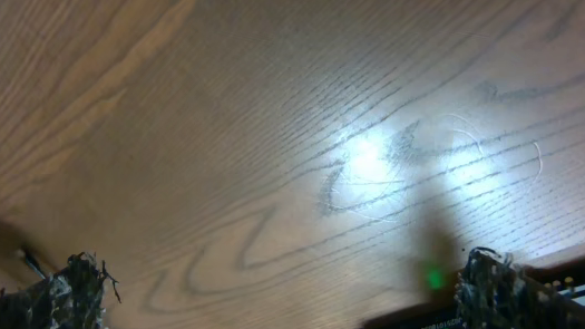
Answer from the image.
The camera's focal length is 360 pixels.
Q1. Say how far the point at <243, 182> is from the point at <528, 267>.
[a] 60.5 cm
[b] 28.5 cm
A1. [b] 28.5 cm

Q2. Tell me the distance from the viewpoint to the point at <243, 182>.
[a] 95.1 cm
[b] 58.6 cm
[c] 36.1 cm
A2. [c] 36.1 cm

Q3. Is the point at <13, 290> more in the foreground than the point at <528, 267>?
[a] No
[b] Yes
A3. [a] No

